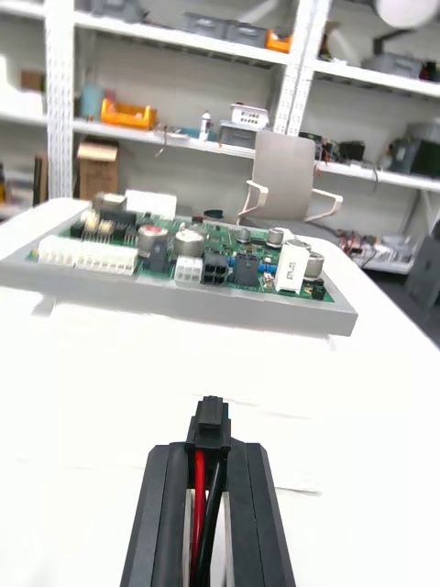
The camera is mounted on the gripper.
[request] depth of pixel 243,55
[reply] 7 ft
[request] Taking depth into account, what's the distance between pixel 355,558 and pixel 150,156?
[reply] 10 ft
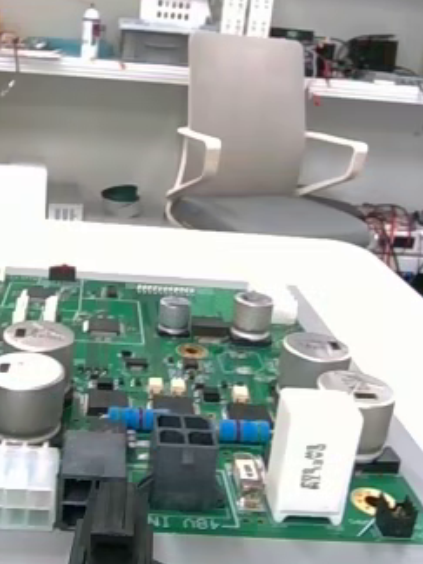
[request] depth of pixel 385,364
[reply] 2 ft
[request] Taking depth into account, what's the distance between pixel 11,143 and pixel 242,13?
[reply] 4 ft
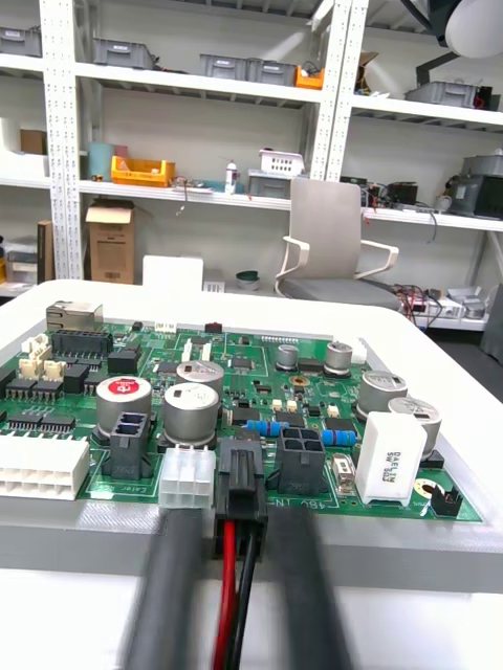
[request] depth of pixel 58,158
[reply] 7 ft
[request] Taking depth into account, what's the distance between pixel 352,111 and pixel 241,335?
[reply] 9 ft
